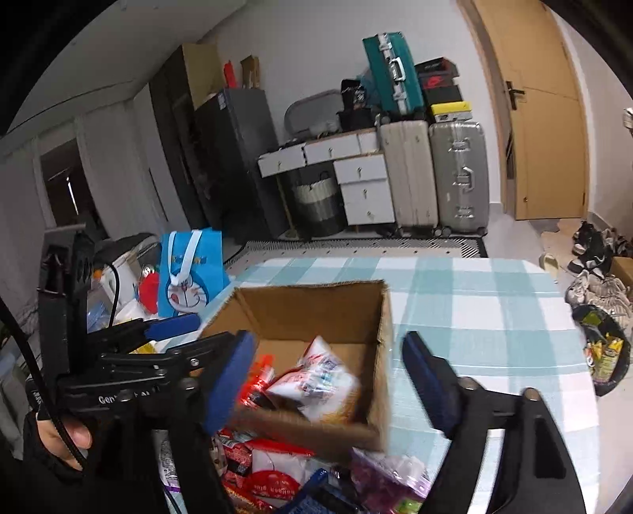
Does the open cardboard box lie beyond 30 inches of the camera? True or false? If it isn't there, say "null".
false

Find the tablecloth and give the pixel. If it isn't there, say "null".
(475, 308)

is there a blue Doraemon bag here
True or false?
true

